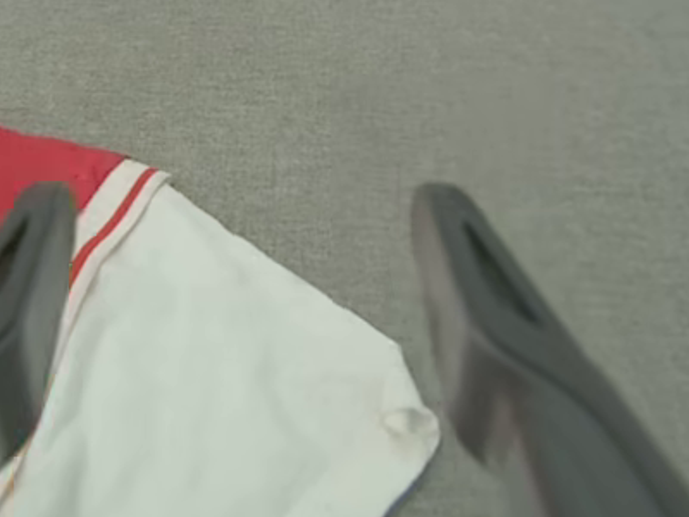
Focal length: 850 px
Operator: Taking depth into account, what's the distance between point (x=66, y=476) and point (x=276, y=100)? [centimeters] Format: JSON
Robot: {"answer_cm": 16.5}
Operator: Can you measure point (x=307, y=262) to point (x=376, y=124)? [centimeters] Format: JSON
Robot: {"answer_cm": 7.3}
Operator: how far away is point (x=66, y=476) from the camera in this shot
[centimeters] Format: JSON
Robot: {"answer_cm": 22.3}
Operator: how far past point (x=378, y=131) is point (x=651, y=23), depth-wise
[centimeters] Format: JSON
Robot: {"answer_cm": 6.8}
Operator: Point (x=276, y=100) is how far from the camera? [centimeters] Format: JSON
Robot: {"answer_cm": 32.6}
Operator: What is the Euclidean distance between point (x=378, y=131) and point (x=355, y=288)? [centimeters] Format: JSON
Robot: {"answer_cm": 7.5}
